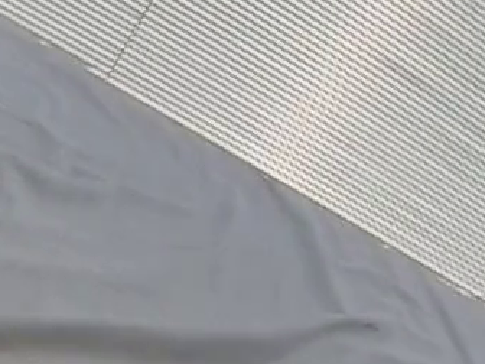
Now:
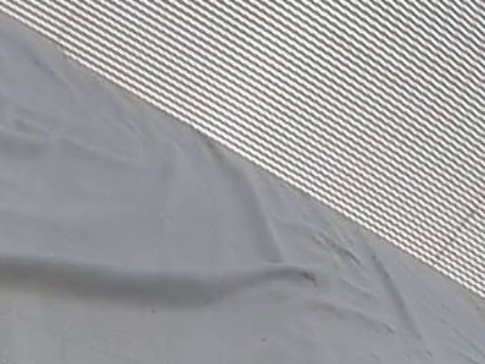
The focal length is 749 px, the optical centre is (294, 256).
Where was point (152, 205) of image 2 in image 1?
[208, 255]
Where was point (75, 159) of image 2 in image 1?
[130, 207]
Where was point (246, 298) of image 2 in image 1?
[306, 354]
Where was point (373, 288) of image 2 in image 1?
[434, 334]
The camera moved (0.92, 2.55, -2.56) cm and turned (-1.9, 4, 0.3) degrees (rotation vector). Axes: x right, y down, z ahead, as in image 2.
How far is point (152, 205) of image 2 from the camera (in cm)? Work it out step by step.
In image 1: (208, 255)
Lens distortion: small
Corrected for the turn = (208, 255) rotated by (1.9, -4, -0.3) degrees = (154, 231)
Disparity in y = 231 - 205 = 26 px
Pixels from centre = 231 - 256 = -25 px
Depth = (focal length × move down - pixels from centre × move ahead) / disparity = (749 × 2.55 - (-25) × (-2.56)) / 26 = (1909.95 - 64) / 26 = 1845.95 / 26 = 71.0 cm
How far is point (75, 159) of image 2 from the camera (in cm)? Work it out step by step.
In image 1: (130, 207)
Lens distortion: too large to triangulate
Depth by eye ≈ 70.0 cm
